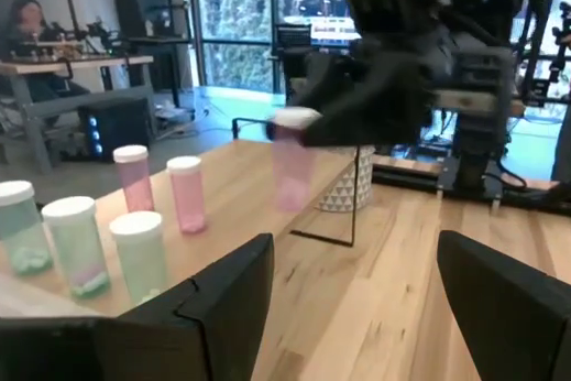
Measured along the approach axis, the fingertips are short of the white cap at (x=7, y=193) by 11.3 centimetres.
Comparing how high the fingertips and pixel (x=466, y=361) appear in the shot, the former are higher.
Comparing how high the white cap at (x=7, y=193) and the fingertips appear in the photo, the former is higher.
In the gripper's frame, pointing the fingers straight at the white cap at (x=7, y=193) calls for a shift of 21.3 centimetres left and 2.6 centimetres down.
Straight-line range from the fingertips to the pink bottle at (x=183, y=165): 21.4 centimetres.
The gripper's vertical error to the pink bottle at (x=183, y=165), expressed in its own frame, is 2.6 centimetres down.
